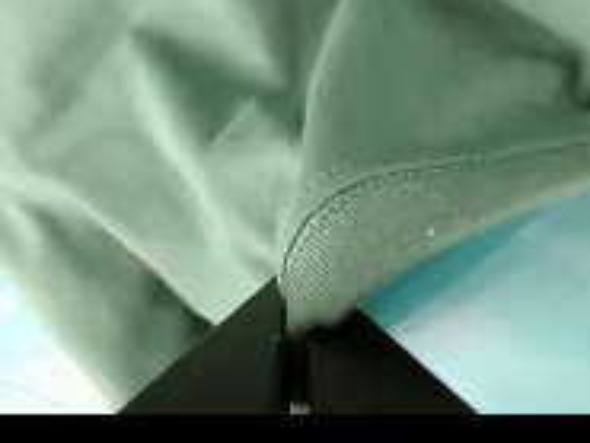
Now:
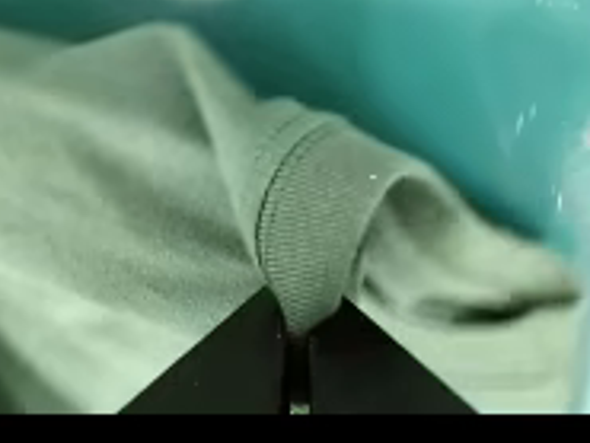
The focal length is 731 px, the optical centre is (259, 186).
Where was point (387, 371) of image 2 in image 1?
on the gripper
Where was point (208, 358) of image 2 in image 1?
on the gripper
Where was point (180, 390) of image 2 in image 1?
on the gripper
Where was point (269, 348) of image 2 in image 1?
on the gripper
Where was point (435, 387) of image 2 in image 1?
on the gripper
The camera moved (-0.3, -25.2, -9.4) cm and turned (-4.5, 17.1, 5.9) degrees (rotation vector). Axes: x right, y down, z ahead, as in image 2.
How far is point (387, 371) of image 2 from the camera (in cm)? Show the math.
Same point in image 1: it moves with the camera, so can't triangulate
Depth ≈ 11.5 cm
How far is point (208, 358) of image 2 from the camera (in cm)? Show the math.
Same point in image 1: it moves with the camera, so can't triangulate
Depth ≈ 12.1 cm
